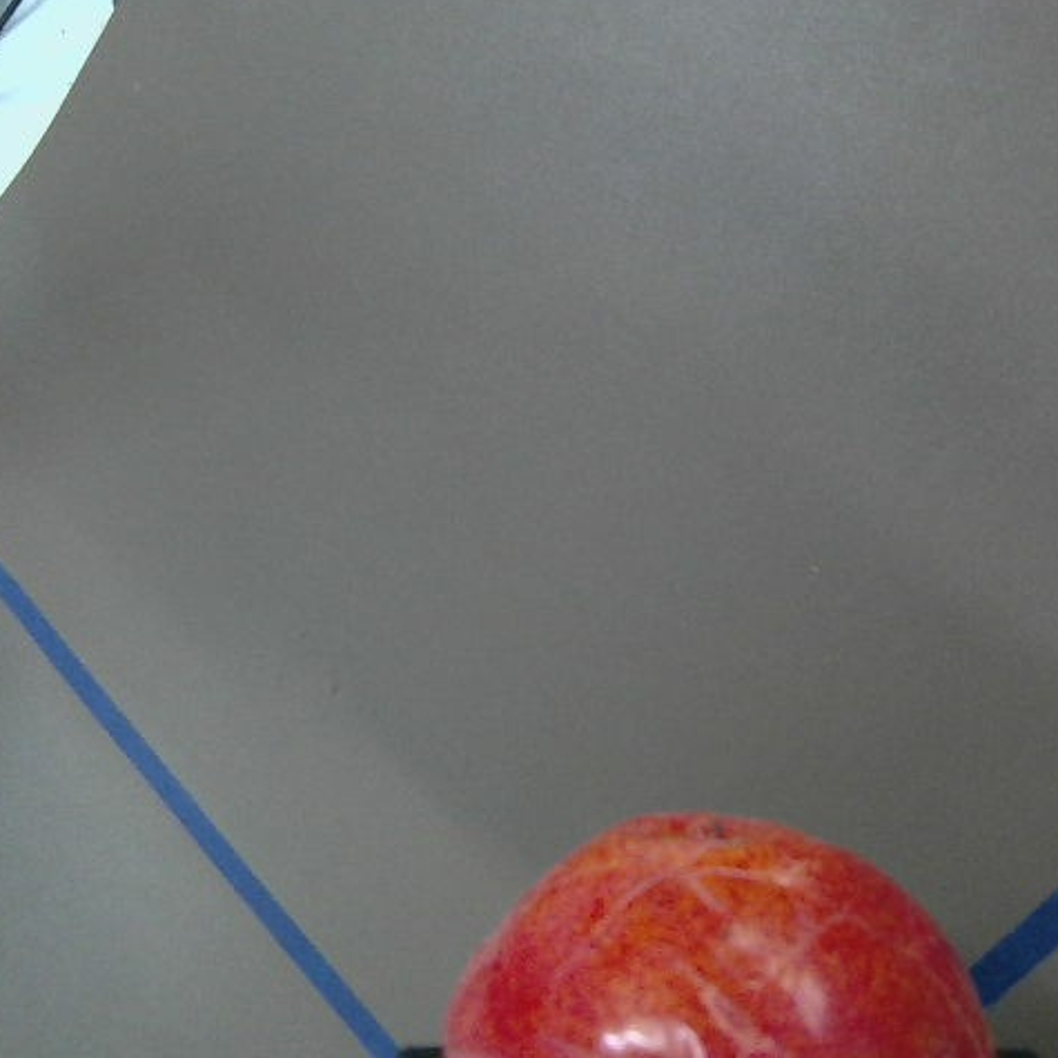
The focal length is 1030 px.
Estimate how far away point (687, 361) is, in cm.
28.1
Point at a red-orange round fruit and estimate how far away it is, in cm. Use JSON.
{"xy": [698, 934], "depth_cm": 15.3}
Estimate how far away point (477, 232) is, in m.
0.303
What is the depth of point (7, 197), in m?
0.373
